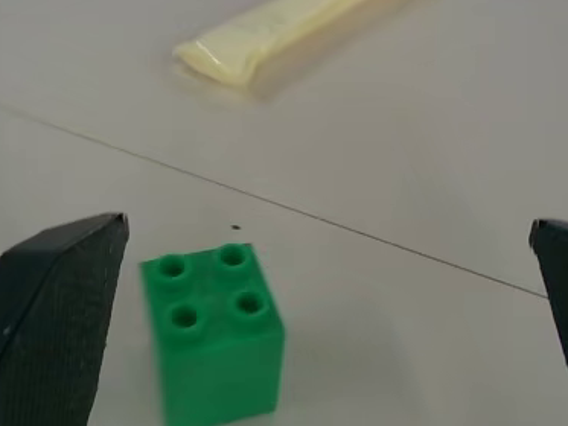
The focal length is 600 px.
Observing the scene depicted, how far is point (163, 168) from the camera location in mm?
243

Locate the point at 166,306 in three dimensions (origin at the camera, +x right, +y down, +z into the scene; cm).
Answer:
(-2.9, 2.3, 14.9)

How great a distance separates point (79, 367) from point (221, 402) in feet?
0.274

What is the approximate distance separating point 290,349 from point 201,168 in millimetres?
93

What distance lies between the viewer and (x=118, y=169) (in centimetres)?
24.0

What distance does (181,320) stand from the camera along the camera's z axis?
15.0 cm

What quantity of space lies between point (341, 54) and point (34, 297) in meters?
0.276

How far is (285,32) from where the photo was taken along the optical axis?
33.0cm

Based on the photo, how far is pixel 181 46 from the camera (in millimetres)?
309

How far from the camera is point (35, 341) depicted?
0.066 metres

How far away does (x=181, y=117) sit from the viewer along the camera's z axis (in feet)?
0.885

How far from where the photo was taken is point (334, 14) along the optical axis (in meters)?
0.352

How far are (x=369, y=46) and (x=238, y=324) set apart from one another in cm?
22.5

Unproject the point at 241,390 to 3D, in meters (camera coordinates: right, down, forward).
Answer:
(-0.011, 0.046, 0.156)

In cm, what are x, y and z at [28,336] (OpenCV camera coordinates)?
(-2.7, 1.3, 6.5)

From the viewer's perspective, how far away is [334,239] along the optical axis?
217 mm
